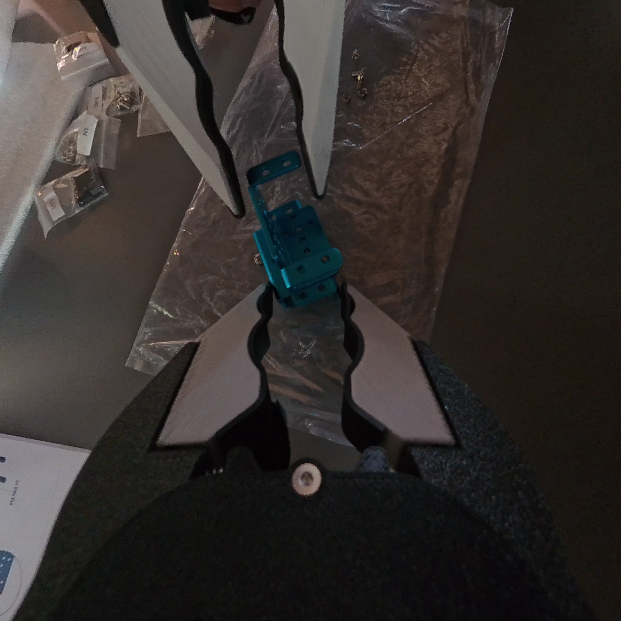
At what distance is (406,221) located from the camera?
0.16 m

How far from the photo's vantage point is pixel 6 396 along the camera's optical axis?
0.18m

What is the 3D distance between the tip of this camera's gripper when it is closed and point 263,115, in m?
0.14

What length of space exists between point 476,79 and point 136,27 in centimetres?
19.3

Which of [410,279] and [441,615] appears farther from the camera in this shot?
[410,279]

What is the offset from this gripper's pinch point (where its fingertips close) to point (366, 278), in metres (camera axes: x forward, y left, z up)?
(0.004, -0.034, 0.005)

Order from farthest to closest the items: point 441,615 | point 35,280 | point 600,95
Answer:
point 35,280
point 600,95
point 441,615

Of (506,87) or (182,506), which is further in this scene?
(506,87)

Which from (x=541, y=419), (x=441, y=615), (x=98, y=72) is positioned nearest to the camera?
(x=441, y=615)

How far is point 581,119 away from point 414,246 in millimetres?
123

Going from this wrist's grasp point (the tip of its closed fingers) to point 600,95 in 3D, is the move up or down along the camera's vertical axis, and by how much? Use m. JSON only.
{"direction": "up", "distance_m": 0.113}

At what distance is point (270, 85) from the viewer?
0.19 metres

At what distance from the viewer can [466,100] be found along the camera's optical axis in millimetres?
167

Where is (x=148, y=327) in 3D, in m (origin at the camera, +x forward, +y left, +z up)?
(0.173, 0.107, -0.011)

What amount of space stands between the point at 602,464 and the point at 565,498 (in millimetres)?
24

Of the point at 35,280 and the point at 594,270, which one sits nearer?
the point at 594,270

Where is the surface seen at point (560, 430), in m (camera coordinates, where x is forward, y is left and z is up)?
(0.127, -0.122, -0.058)

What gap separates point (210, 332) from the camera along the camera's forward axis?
0.10m

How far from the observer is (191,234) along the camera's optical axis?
181mm

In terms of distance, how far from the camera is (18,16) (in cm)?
25.8

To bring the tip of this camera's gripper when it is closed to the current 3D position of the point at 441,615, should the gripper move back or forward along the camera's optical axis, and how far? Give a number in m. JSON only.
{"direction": "back", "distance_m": 0.116}

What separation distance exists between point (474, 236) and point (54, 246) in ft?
0.97

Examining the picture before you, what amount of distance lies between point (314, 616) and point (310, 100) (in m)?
0.14

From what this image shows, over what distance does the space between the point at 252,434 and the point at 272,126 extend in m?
0.20

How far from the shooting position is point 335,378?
148 mm

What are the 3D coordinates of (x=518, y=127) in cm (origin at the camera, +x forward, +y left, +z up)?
(15.9, -12.6, 11.1)

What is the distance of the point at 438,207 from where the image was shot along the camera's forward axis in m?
0.16
